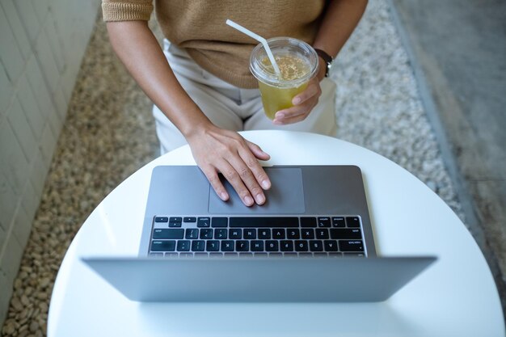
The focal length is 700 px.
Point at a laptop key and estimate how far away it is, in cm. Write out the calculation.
Pixel: (264, 221)
Edge pixels: (229, 221), (298, 221)
Size in pixels = 298 − 229 = 69 px
Actual size ≈ 8.0 cm
Depth = focal length × actual size / size in pixels = 700 × 8.0 / 69 = 81.2 cm
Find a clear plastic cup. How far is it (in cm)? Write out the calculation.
Pixel: (290, 74)
Edge pixels: (265, 113), (297, 40)
Size in pixels = √((297 − 265)² + (113 − 40)²) = 80 px
Actual size ≈ 10.5 cm
Depth = focal length × actual size / size in pixels = 700 × 10.5 / 80 = 91.9 cm
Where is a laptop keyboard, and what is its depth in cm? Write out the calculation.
Pixel: (257, 237)
Edge pixels: (152, 237), (362, 237)
Size in pixels = 362 − 152 = 210 px
Actual size ≈ 23.9 cm
Depth = focal length × actual size / size in pixels = 700 × 23.9 / 210 = 79.7 cm
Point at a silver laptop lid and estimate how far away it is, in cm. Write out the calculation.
Pixel: (258, 279)
Edge pixels: (88, 264), (432, 259)
Size in pixels = √((432 − 88)² + (264 − 259)²) = 344 px
Actual size ≈ 33.9 cm
Depth = focal length × actual size / size in pixels = 700 × 33.9 / 344 = 69.0 cm
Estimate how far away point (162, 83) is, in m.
0.948
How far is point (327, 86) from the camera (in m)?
1.089
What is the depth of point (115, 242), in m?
0.800
